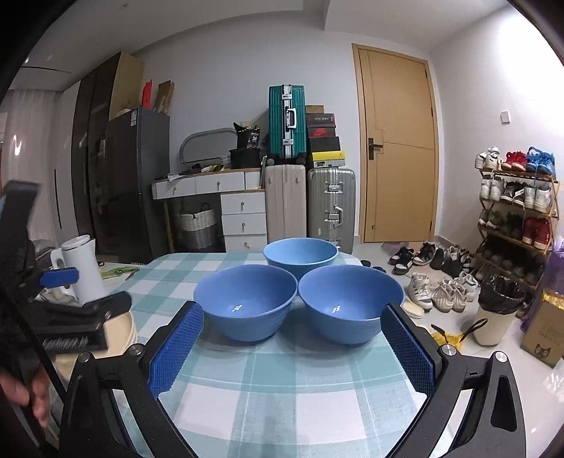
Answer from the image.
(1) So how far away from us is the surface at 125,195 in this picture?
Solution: Around 152.1 centimeters.
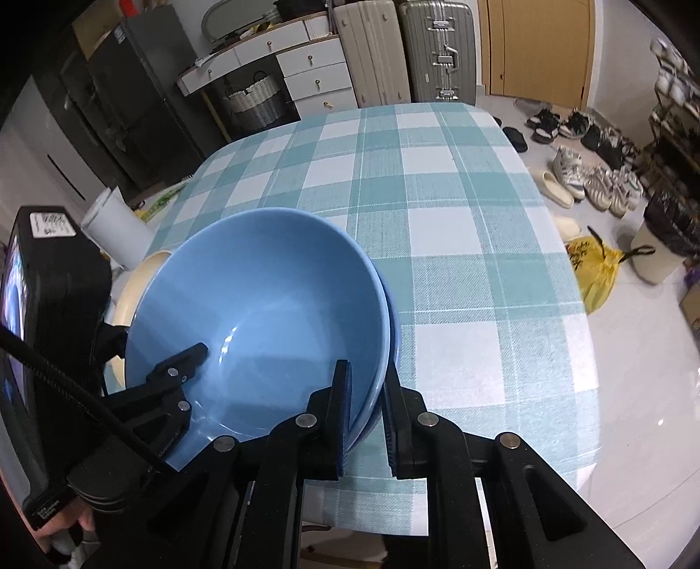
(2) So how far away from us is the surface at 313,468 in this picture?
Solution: Around 6.7 centimeters.
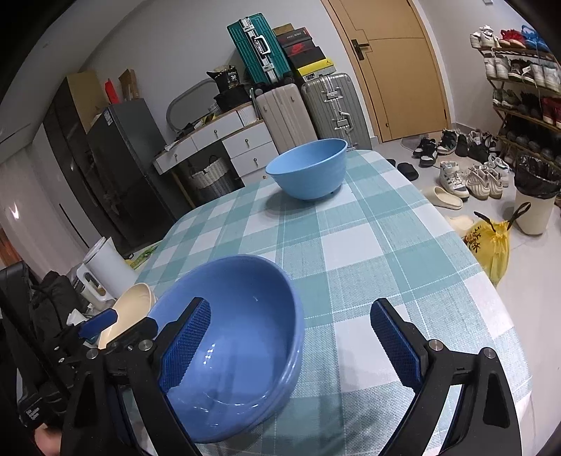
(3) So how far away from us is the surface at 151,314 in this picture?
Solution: Around 18.1 centimeters.
